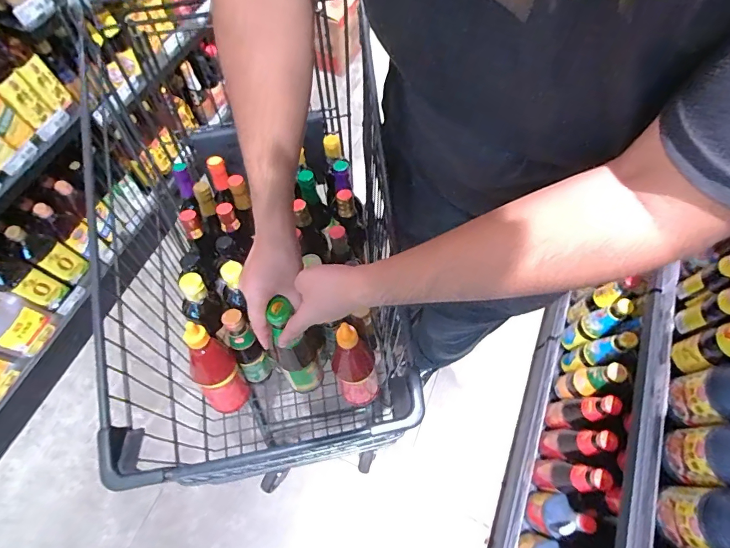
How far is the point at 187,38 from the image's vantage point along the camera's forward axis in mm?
1274

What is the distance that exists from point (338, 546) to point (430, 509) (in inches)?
10.39

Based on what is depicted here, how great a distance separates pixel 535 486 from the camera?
931 millimetres

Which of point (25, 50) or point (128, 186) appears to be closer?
point (25, 50)

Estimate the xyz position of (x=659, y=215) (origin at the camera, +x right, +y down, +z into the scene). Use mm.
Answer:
(158, -31, 212)

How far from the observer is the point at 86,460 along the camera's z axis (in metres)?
1.036

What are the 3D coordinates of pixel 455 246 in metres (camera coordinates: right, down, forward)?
(0.074, -0.022, 0.320)

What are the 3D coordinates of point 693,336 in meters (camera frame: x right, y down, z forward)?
(0.541, 0.103, 0.648)

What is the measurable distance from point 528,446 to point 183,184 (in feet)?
3.263

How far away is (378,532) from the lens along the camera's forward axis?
1069 mm

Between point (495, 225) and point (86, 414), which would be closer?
point (495, 225)

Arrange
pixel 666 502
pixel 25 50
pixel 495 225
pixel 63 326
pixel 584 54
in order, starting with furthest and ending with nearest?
pixel 63 326
pixel 25 50
pixel 666 502
pixel 495 225
pixel 584 54

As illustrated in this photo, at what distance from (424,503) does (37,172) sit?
1324 millimetres

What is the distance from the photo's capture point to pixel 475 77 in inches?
11.38

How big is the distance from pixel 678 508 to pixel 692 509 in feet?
0.076

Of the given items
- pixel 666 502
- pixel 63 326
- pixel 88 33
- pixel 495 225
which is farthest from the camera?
pixel 63 326

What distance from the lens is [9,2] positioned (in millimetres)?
819

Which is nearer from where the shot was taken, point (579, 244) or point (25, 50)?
point (579, 244)

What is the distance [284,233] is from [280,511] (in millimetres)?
947

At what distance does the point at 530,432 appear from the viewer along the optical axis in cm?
100.9

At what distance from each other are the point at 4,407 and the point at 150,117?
87.9 centimetres

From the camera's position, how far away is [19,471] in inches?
41.70

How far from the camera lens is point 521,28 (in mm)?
238
